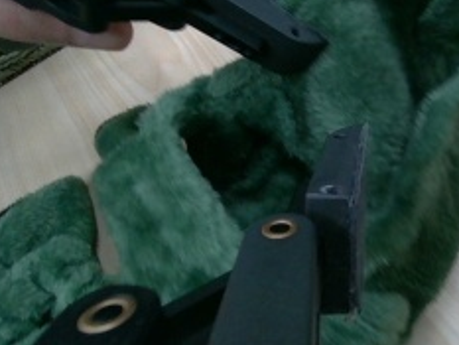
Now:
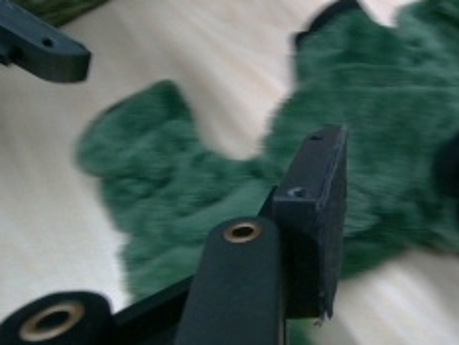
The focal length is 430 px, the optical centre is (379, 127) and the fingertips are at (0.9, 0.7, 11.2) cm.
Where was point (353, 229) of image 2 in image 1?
out of view
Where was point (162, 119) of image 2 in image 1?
[48, 234]
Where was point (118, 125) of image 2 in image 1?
out of view
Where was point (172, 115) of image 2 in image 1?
[60, 228]
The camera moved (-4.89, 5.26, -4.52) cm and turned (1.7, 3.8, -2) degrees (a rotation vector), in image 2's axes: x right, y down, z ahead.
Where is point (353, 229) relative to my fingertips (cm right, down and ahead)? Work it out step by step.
In image 1: out of view, so can't triangulate
Depth: about 17.6 cm
Right of the camera = (x - centre x) * depth / focal length = (353 - 379) * 17.6 / 430 = -1.1 cm
Down from the camera = (y - centre y) * depth / focal length = (229 - 127) * 17.6 / 430 = 4.2 cm
From the fingertips = (right, down, depth) - fingertips = (-1.1, 4.2, 17.6) - (0.9, 0.7, 11.2) = (-2.0, 3.5, 6.4) cm
Between the fingers? no
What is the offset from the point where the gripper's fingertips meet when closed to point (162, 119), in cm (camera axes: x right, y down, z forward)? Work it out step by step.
In image 1: (48, 234)
Lens distortion: small
With the camera's turn undone = (48, 234) rotated by (-1.7, -3.8, 2) degrees = (-7, 241)
Disparity in x = -7 - 162 = -169 px
Pixels from centre = -7 - 379 = -386 px
Depth = (focal length * move right - pixels from centre * move ahead) / disparity = (430 * (-4.89) - (-386) * (-4.52)) / (-169) = (-2102.7 - 1744.72) / (-169) = -3847.42 / (-169) = 22.8 cm
Right of the camera = (x - centre x) * depth / focal length = (162 - 379) * 22.8 / 430 = -11.5 cm
Down from the camera = (y - centre y) * depth / focal length = (119 - 127) * 22.8 / 430 = -0.4 cm
From the fingertips = (right, down, depth) - fingertips = (-11.5, -0.4, 22.8) - (0.9, 0.7, 11.2) = (-12.4, -1.1, 11.6) cm
Between the fingers? no
